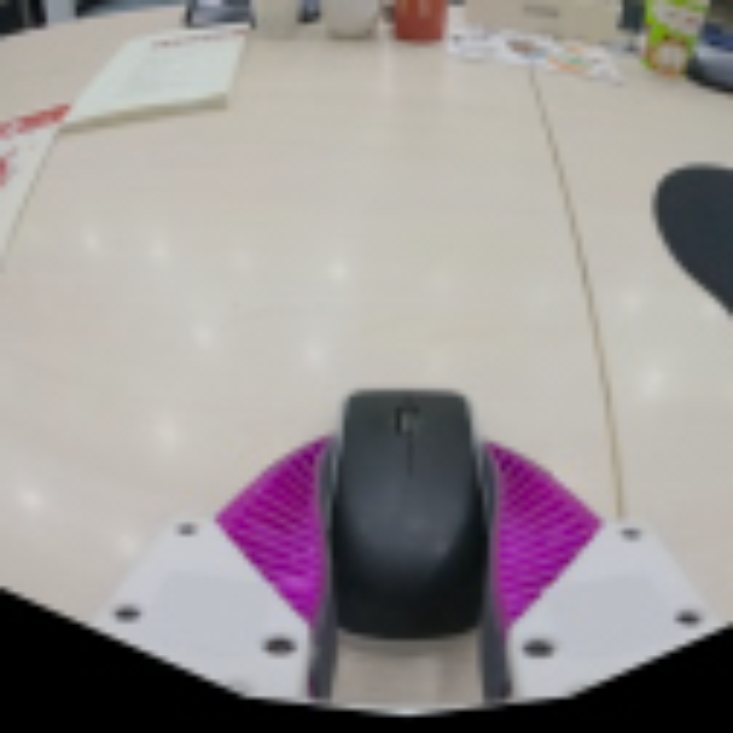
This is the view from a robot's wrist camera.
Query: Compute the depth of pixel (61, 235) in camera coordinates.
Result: About 0.302 m.
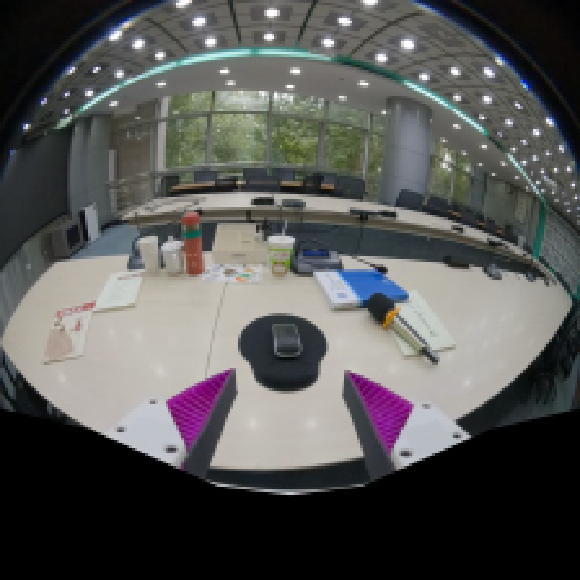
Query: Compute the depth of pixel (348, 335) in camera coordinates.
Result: About 0.574 m.
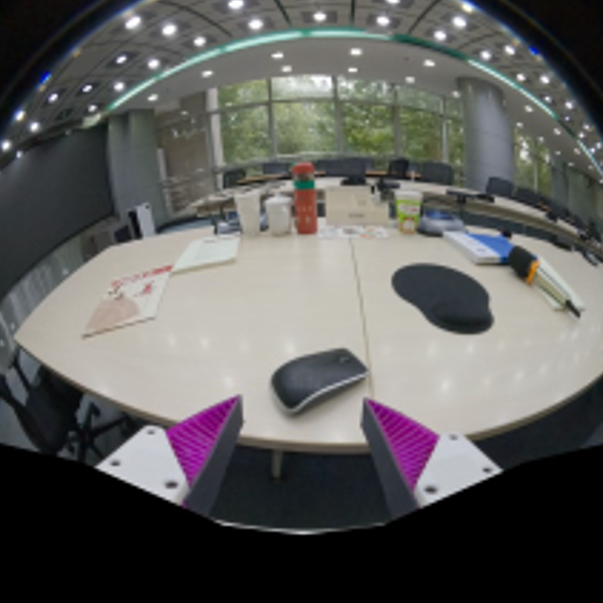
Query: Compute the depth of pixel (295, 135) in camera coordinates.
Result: About 4.483 m.
